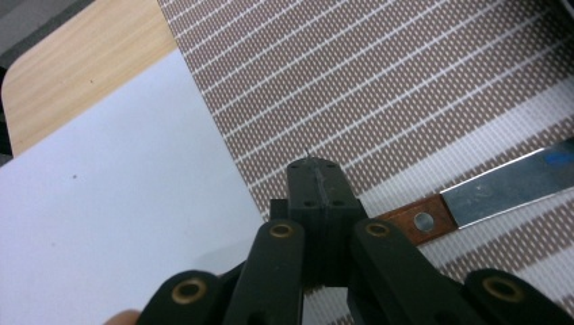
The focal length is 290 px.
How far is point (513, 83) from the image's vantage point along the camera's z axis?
107 millimetres

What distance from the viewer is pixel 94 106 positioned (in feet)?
0.52

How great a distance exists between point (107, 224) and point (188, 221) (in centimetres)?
4.4

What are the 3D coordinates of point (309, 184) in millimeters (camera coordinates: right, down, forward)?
(6, 6, 81)

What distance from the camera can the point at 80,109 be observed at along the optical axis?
0.551 ft

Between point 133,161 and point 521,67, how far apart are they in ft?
0.56

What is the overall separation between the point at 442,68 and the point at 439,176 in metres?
0.04

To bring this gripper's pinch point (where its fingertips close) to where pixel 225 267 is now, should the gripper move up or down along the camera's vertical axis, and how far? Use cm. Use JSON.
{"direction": "down", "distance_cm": 3.5}

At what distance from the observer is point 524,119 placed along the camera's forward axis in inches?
4.07

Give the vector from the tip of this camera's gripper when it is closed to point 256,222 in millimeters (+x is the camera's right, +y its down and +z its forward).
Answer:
(-22, 17, 7)

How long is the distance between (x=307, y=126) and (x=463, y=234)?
0.229 ft

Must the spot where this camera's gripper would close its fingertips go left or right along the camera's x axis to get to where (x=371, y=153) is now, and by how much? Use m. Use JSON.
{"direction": "right", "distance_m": 0.023}

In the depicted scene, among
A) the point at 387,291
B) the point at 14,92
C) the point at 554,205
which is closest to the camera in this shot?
the point at 387,291

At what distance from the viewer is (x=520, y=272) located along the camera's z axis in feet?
0.31

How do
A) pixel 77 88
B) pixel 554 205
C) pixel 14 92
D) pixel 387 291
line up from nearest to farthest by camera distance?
1. pixel 387 291
2. pixel 554 205
3. pixel 77 88
4. pixel 14 92

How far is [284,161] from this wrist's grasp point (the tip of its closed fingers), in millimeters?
16

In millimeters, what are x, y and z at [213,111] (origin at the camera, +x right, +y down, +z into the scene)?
(-35, -24, 138)

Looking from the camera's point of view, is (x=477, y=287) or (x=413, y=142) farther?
(x=413, y=142)

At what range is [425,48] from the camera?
0.388 ft

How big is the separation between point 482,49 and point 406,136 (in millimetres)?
45

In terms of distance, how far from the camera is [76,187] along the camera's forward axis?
0.489 ft

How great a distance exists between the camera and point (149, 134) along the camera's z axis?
14.4 centimetres

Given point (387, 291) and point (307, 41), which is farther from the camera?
point (307, 41)

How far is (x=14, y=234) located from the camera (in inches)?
6.03

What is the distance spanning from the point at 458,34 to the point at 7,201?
237 mm

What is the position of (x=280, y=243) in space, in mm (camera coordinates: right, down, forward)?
(-1, 17, 62)

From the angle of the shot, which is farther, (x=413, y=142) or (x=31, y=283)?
(x=31, y=283)
